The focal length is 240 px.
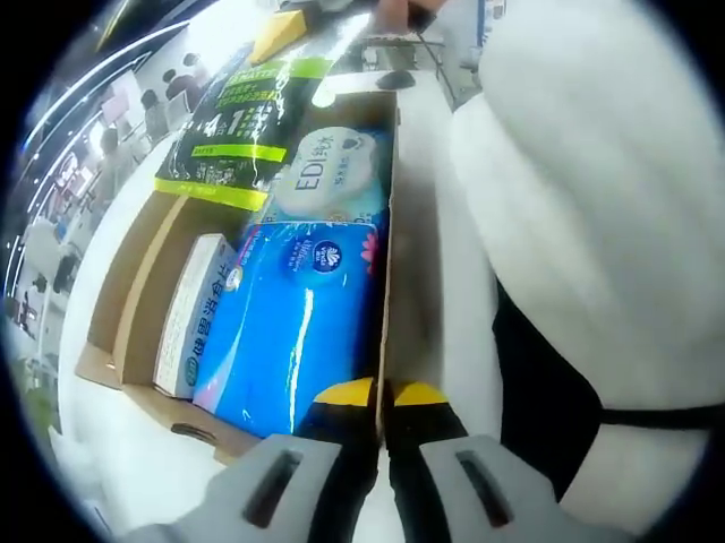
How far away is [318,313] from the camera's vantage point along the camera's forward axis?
116 millimetres

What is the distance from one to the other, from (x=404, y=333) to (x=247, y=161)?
144 mm

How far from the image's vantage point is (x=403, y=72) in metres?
0.42

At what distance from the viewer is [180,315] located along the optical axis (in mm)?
115

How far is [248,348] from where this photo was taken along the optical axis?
110 mm

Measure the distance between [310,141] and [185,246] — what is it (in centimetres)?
13.7

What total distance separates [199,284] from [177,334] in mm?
37

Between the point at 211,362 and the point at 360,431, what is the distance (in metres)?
0.10

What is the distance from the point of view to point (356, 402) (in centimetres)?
8.8

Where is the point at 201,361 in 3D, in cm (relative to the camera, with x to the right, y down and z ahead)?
(-10.9, 5.4, 11.5)

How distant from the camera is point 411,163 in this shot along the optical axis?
25.3 cm

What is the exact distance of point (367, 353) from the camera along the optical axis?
0.388ft

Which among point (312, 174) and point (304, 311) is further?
point (312, 174)

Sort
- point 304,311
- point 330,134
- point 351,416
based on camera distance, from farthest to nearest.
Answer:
1. point 330,134
2. point 304,311
3. point 351,416

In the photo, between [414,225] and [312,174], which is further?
[414,225]

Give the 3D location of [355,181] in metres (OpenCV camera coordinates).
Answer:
(-0.013, -0.064, 0.155)

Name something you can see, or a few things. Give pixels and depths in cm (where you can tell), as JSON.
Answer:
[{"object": "white carton", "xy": [198, 311], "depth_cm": 12.1}, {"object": "black-and-green pack", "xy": [232, 125], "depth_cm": 9.2}, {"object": "glossy blue soft pack", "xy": [300, 328], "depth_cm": 11.3}, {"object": "pale blue EDI wipes pack", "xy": [334, 170], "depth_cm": 16.2}, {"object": "open cardboard shoe box", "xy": [134, 283]}]

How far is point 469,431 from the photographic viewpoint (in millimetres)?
126
